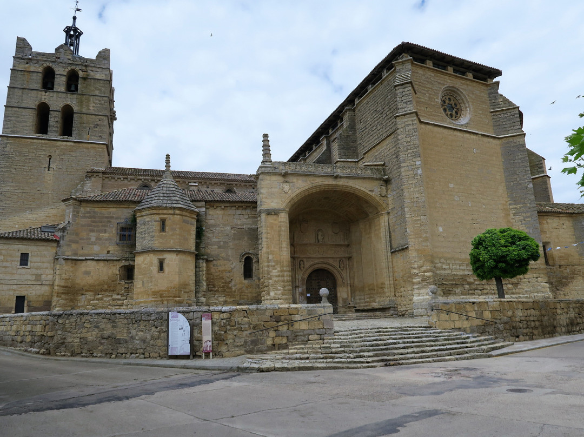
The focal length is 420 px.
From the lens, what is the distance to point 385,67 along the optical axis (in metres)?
21.2

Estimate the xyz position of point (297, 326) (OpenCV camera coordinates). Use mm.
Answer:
(147, 2803, 10758)

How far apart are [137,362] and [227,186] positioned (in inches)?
716

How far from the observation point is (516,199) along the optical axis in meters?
20.7

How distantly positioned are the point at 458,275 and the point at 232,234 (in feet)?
35.3

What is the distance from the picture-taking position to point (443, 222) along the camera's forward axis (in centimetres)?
1892

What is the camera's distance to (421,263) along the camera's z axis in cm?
1752

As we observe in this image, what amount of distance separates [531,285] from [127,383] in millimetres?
18496

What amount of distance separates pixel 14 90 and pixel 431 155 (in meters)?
27.1

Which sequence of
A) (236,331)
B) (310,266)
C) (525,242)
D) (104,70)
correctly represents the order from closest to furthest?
(236,331) < (525,242) < (310,266) < (104,70)

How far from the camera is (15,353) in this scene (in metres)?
13.0

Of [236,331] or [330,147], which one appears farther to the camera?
[330,147]

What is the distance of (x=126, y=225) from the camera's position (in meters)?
19.9

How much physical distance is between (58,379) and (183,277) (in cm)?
978

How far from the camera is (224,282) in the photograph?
19953 millimetres

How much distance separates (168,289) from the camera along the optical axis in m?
17.7

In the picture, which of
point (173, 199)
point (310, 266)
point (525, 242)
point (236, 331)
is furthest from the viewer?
point (310, 266)

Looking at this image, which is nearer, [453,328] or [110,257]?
[453,328]

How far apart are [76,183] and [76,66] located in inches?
364

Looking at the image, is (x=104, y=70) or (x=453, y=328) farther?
(x=104, y=70)

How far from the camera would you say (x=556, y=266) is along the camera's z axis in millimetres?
22641

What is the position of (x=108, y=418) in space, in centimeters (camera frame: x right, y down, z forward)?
(-226, 247, 514)

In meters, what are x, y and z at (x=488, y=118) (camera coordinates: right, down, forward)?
(10.31, -5.25, 21.89)
